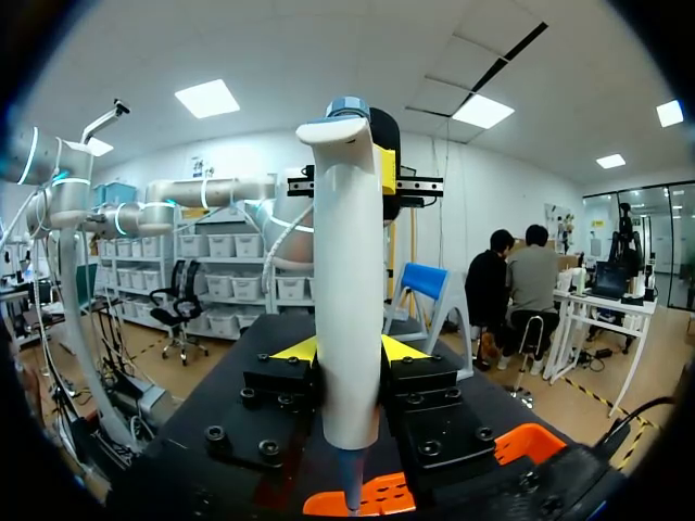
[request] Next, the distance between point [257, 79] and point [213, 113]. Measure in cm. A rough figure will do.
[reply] Approximately 80 cm
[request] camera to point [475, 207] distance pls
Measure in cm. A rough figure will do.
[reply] Approximately 291 cm
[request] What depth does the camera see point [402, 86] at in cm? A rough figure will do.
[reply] Approximately 176 cm
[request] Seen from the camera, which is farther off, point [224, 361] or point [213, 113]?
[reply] Point [213, 113]
